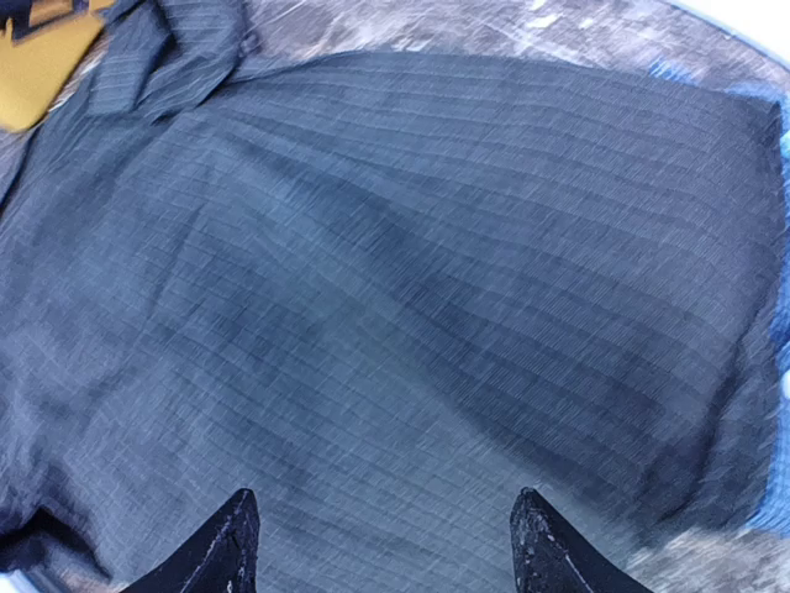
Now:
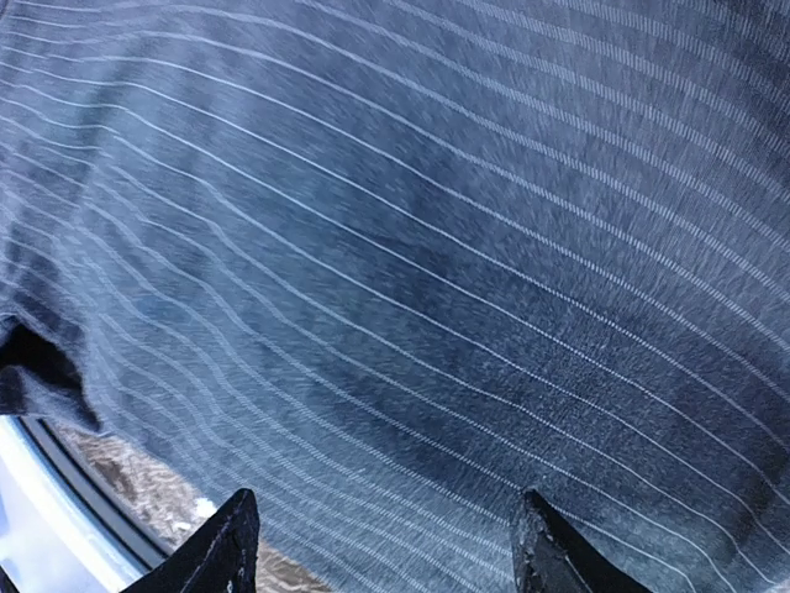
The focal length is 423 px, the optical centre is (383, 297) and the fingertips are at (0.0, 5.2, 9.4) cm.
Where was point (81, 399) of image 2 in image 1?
[94, 561]
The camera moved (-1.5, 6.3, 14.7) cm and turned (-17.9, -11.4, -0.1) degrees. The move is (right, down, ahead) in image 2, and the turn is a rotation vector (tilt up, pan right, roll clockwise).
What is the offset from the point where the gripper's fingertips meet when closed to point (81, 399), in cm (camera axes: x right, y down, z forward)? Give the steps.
In image 1: (94, 561)
Lens distortion: too large to triangulate
Depth: about 17.0 cm
Right of the camera: about -15.2 cm
Down from the camera: about 5.1 cm
From the fingertips = (right, down, depth) - fingertips = (-15.2, 5.1, 17.0) - (0.0, 5.2, 9.4) = (-15.2, -0.1, 7.6) cm
Between the fingers? no
